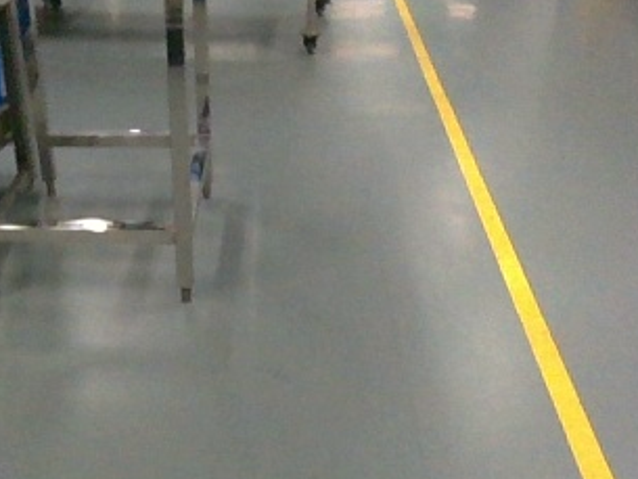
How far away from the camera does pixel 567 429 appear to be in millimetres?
1644

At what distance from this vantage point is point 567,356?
186.6 cm

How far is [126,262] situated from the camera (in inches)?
83.93

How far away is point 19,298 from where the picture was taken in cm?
195.3

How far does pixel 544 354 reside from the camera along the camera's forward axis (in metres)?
1.859

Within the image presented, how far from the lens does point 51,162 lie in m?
2.414
